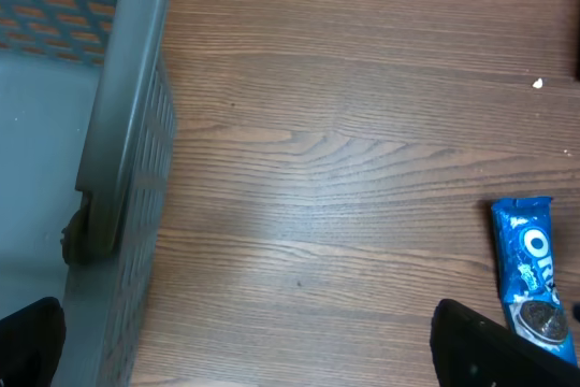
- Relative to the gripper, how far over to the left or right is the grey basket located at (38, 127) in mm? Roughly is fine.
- left: 230 millimetres
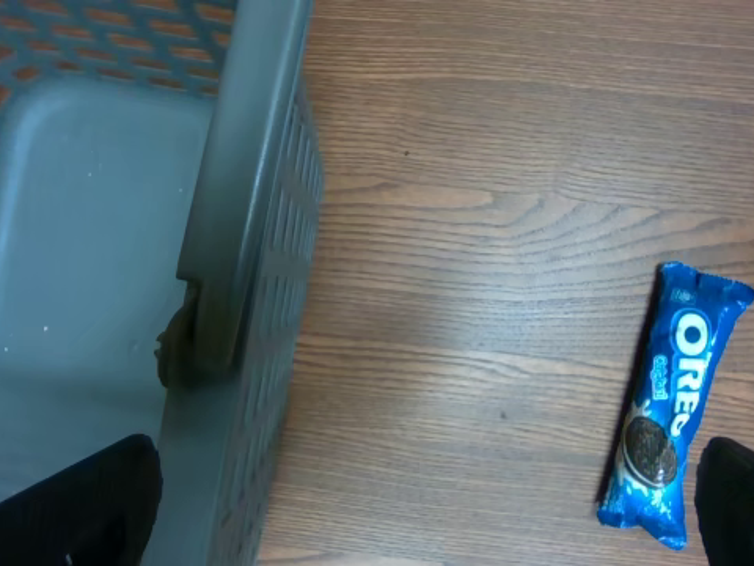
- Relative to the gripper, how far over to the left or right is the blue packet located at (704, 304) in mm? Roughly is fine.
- right: 202 millimetres
